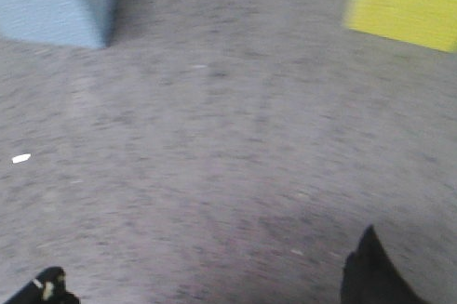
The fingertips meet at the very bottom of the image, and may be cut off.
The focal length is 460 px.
Input: how should u move the fingers to reach the block @ (56, 1) (side, height, depth)
A rough figure will do.
Output: left by 75 millimetres, then up by 70 millimetres, then forward by 149 millimetres
Input: Sideways and up-down adjustment to point the claw at the yellow cube? A rough figure will do.
Output: right by 113 millimetres, then up by 69 millimetres
Input: Can you tell how far the yellow cube is from the camera? A rough figure will do.
Output: 232 millimetres
